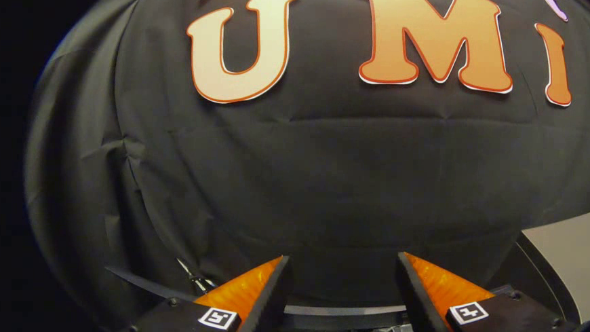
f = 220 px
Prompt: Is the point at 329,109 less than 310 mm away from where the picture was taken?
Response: No.

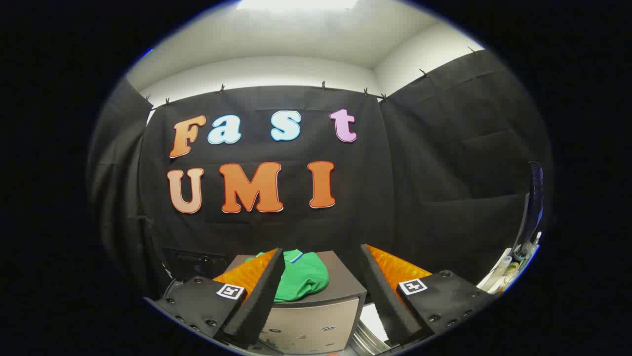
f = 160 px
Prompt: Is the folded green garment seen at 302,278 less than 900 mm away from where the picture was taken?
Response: Yes.

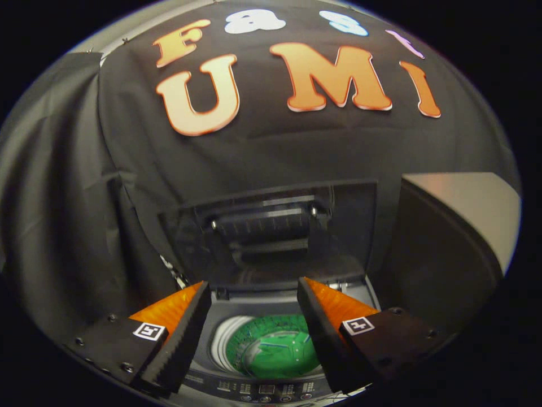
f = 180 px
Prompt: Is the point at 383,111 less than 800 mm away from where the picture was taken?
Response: Yes.

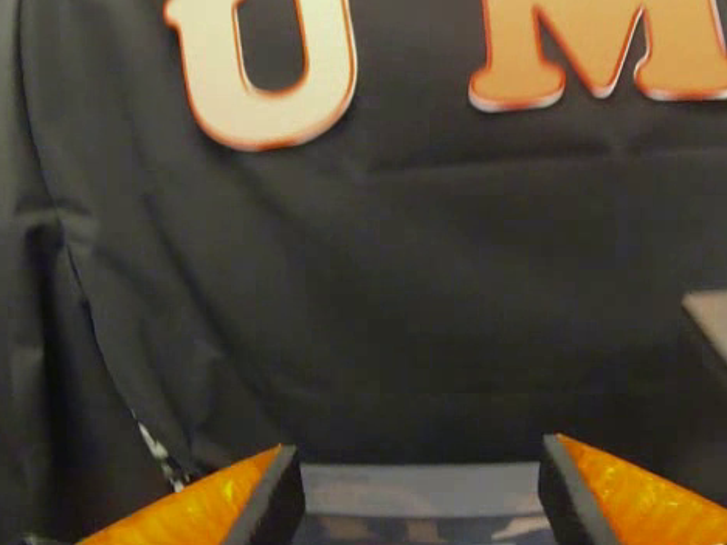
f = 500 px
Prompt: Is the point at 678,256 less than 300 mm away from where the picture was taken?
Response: No.

